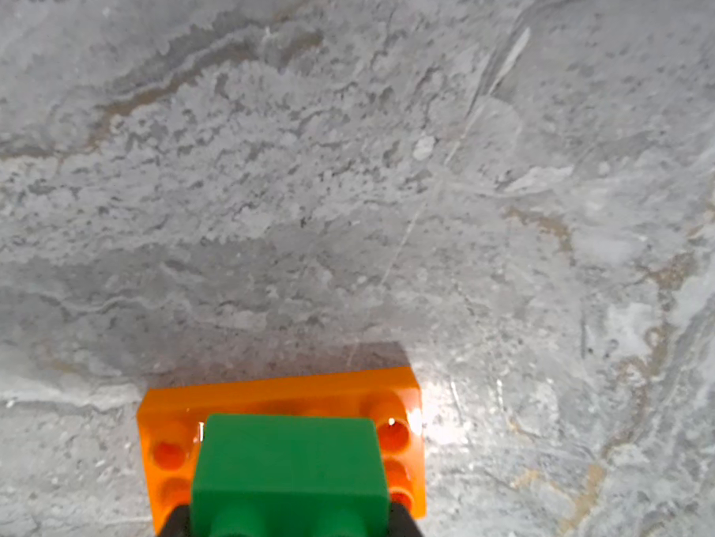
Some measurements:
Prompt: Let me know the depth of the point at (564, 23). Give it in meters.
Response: Along the camera's viewing axis, the point at (564, 23) is 0.115 m out.

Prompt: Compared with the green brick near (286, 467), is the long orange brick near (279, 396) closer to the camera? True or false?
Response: false

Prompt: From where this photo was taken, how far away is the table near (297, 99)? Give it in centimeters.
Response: Along the camera's viewing axis, the table near (297, 99) is 11.1 cm out.

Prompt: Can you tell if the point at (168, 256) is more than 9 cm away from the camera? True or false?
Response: true

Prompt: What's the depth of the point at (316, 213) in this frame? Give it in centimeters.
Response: The point at (316, 213) lies at roughly 11.8 cm from the camera.

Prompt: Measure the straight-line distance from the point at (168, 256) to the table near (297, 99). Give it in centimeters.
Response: A string stretched from the point at (168, 256) to the table near (297, 99) would measure 4.3 cm.

